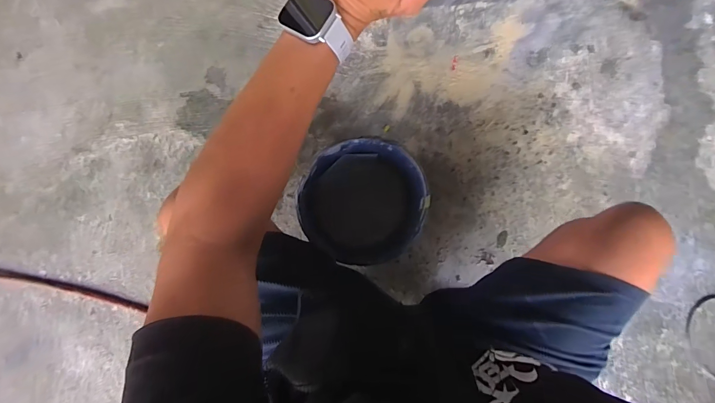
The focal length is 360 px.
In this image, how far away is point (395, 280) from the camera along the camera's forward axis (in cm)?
85.5

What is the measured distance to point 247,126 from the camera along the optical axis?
0.998 feet

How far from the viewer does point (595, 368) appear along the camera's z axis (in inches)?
21.38

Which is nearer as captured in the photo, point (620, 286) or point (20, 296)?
point (620, 286)

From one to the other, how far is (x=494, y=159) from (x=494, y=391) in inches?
24.70

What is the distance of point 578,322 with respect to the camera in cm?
53.0

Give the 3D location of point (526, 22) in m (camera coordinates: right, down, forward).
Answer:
(0.400, -0.424, 0.856)

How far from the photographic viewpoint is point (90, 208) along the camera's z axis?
2.736 ft

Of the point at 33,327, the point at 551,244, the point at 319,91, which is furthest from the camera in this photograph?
the point at 33,327

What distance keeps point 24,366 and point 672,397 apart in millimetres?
1495

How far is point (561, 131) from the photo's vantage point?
2.801 ft

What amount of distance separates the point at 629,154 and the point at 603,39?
10.93 inches

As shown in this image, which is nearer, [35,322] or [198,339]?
[198,339]

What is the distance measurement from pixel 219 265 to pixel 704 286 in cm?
109.5

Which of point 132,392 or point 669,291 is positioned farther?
point 669,291

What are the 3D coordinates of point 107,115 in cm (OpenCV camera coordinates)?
(-55.5, -19.1, 82.0)

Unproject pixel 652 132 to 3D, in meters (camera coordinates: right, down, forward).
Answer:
(0.696, -0.163, 0.848)

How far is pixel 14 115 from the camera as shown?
0.823m

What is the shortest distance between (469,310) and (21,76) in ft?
3.485

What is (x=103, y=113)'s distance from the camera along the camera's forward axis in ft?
2.744

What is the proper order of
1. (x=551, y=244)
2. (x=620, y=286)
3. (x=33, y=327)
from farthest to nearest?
1. (x=33, y=327)
2. (x=551, y=244)
3. (x=620, y=286)

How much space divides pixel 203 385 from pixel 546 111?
2.903ft

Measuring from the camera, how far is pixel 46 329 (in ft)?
2.705
